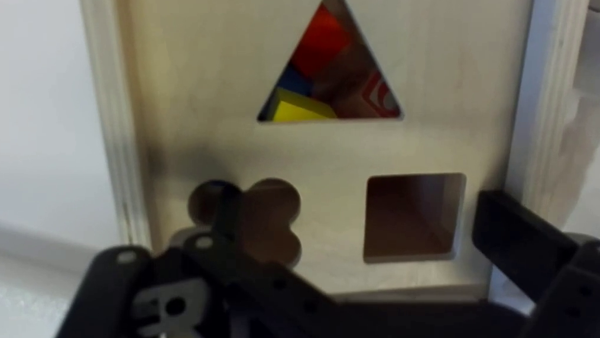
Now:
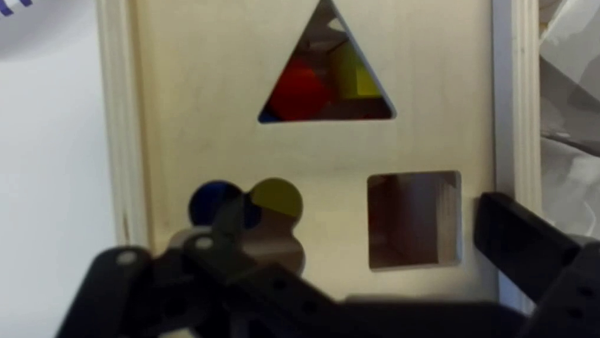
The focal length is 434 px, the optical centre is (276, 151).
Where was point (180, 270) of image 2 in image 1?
on the gripper
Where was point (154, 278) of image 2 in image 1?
on the gripper
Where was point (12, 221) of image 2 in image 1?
[51, 22]
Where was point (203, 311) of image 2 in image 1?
on the gripper
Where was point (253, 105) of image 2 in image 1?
moved
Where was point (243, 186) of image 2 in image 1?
moved
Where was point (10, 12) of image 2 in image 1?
out of view
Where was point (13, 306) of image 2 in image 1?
[54, 111]
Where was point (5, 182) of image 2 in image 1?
out of view
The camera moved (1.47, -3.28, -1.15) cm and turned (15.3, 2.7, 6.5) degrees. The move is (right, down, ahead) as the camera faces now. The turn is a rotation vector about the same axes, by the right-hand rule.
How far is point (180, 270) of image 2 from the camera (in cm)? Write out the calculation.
Same point in image 1: it moves with the camera, so can't triangulate
Depth ≈ 11.2 cm
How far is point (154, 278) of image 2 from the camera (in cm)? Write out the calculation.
Same point in image 1: it moves with the camera, so can't triangulate
Depth ≈ 10.9 cm
